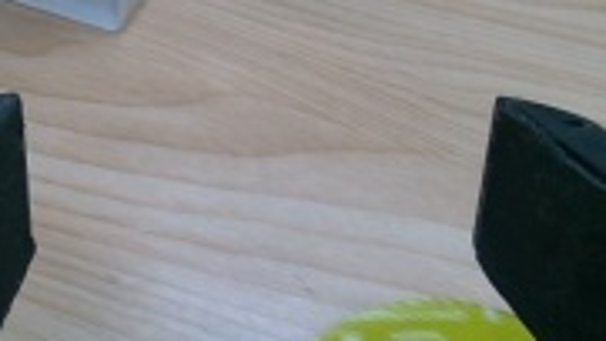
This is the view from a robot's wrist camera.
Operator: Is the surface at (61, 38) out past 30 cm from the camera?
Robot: No.
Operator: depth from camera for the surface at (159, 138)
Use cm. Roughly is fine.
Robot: ~20 cm.
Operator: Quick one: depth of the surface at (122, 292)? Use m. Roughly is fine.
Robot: ~0.17 m.
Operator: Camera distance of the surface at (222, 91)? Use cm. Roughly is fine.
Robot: ~22 cm.
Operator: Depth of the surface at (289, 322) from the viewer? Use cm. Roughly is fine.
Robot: ~17 cm.
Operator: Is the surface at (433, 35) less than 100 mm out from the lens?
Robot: No.
